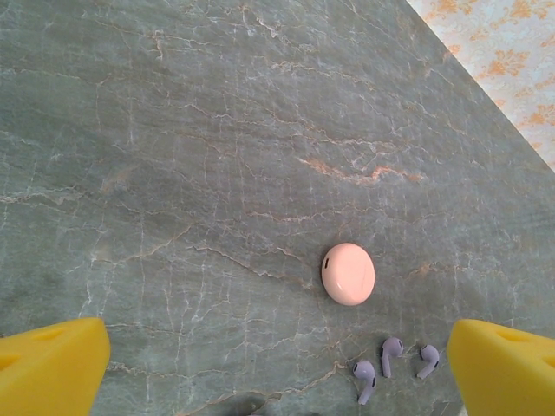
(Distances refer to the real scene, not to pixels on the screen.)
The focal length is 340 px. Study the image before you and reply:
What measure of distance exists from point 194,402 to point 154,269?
0.272 ft

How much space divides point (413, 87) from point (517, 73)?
0.25 meters

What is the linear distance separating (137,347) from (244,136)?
0.523ft

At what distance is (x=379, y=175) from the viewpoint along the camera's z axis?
1.124 ft

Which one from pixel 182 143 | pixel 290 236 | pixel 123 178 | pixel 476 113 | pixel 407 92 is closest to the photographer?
pixel 123 178

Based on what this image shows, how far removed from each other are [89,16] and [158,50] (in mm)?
43

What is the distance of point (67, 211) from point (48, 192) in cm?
1.3

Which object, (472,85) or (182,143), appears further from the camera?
(472,85)

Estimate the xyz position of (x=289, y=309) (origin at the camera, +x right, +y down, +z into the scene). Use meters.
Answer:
(0.012, 0.074, 0.251)

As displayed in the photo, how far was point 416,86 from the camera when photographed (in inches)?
16.60

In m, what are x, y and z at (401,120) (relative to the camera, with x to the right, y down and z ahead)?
(0.145, -0.101, 0.386)

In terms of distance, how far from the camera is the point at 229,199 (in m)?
0.24

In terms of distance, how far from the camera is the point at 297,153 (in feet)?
0.94

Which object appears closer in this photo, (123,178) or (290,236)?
(123,178)

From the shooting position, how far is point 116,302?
0.618 feet

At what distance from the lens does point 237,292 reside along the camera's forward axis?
231 millimetres

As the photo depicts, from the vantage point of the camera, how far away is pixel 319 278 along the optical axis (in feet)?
0.90

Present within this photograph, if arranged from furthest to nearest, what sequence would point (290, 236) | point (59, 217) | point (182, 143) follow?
point (290, 236)
point (182, 143)
point (59, 217)

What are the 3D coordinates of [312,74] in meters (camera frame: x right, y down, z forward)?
(0.037, -0.125, 0.316)

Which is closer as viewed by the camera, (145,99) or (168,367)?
(168,367)

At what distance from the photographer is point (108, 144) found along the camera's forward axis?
0.20 meters

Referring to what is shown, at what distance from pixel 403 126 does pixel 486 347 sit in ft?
1.14

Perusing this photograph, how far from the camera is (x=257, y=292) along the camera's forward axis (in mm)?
239
